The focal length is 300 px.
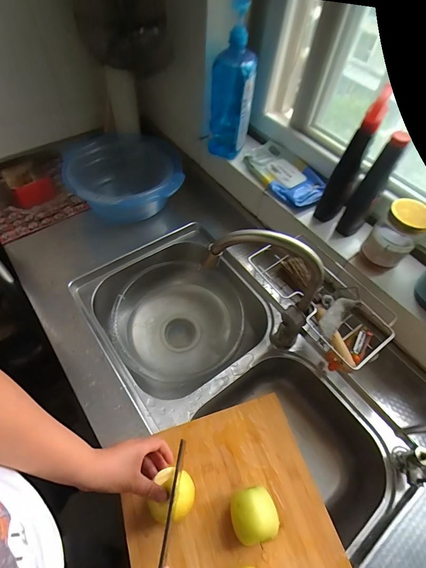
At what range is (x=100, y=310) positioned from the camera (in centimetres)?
71.6

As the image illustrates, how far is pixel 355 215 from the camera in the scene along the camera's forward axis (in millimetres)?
604

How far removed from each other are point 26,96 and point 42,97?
0.033 m

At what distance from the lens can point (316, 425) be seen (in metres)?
0.664

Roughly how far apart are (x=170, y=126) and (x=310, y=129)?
60.6cm

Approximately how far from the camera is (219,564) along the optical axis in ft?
1.425

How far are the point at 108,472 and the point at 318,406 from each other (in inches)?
17.77

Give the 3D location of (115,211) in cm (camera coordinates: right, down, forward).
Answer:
(-24.4, -18.2, 75.7)

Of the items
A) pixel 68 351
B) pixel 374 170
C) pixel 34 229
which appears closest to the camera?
pixel 374 170

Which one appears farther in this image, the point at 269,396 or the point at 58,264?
the point at 58,264

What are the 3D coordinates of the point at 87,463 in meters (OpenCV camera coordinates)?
(-0.154, 0.219, 0.375)

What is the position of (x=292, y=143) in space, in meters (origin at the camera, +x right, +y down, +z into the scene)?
(0.198, -0.352, 0.760)

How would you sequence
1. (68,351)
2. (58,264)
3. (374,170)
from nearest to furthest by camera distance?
1. (374,170)
2. (68,351)
3. (58,264)

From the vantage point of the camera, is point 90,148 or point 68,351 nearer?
point 68,351

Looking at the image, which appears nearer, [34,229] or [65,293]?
[65,293]

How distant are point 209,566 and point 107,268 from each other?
58.8cm

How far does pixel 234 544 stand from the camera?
1.461ft

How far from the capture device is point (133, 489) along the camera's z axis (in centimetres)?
40.3

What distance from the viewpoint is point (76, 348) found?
1.973 feet

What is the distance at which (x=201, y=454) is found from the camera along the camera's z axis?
0.501m

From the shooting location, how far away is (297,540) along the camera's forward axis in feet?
1.483

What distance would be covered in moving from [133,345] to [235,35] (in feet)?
2.370

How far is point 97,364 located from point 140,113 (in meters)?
0.799
